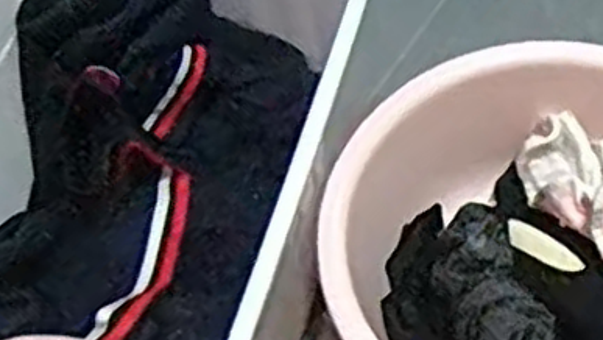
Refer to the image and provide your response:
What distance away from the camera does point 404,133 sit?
86.0 cm

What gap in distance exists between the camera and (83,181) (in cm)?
90.5

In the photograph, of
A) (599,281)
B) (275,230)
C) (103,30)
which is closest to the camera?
(275,230)

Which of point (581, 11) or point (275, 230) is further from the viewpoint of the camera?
point (581, 11)

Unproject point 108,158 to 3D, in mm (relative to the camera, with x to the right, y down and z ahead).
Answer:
(-173, -10, 912)

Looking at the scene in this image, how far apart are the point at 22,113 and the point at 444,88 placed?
365mm

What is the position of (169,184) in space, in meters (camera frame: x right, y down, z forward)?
(-0.123, 0.014, 0.940)

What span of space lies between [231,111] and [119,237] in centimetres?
16.2

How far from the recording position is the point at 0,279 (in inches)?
32.58

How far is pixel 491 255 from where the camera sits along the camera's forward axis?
81.7cm

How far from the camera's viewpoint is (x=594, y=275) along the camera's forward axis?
0.795 metres

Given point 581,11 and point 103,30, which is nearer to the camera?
point 103,30

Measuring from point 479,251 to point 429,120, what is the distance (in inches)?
5.00

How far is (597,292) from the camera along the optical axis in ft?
2.613

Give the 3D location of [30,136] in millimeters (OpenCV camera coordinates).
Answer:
(-233, -28, 885)

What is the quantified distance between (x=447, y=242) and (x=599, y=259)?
0.135m

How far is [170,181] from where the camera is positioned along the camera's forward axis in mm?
940

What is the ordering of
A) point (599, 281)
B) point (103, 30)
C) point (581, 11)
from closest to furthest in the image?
point (599, 281) < point (103, 30) < point (581, 11)

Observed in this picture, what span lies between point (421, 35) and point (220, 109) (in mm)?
258

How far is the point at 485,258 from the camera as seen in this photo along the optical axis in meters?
0.816

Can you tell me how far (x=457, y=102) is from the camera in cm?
85.3

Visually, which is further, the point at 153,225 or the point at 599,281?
the point at 153,225

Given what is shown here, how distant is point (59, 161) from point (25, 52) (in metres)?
0.098
